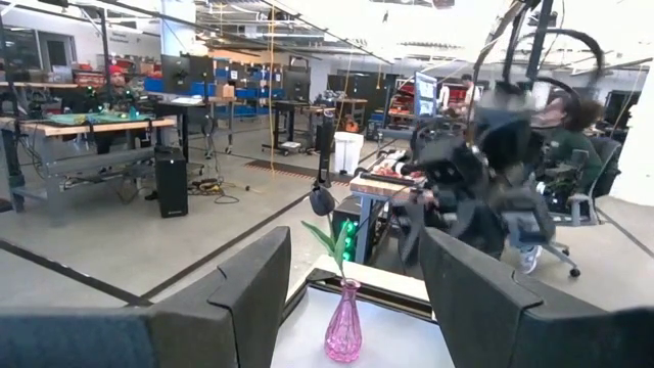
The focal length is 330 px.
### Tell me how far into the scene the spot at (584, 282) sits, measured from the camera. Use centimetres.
About 267.5 cm

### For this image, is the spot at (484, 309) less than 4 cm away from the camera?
Nope

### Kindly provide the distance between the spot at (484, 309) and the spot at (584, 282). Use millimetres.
About 3402 mm

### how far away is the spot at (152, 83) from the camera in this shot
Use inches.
About 156.1 in

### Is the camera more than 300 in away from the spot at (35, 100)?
Nope

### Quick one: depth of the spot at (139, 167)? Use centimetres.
About 359.7 cm

